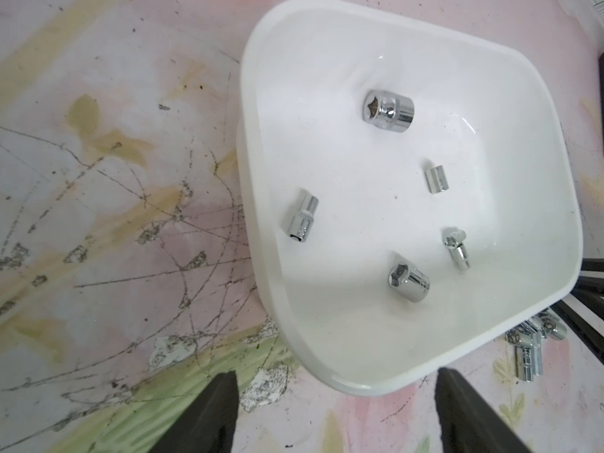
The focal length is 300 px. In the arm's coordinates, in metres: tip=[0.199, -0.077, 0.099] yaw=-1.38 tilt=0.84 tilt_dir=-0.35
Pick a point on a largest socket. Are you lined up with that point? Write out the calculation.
Largest socket: at (387, 112)
Going straight down, the gripper lands at: (313, 376)
Gap right in the picture: about 0.074 m
Gap up in the picture: about 0.142 m
Picture right, in the arm's axes = (cos(yaw), sin(yaw)) = (cos(-1.38), sin(-1.38)) = (0.190, -0.982)
Picture up, in the arm's axes = (-sin(yaw), cos(yaw)) = (0.982, 0.190)
Move = gap right * picture right + gap up * picture up = 0.074 * (0.190, -0.982) + 0.142 * (0.982, 0.190) = (0.154, -0.046) m
New position = tip + move = (0.199, -0.077) + (0.154, -0.046) = (0.353, -0.123) m
Distance to move = sqrt(0.154^2 + (-0.046)^2) = 0.161 m
Lined up (within 0.02 m)? 0.161 >= 0.02, so no
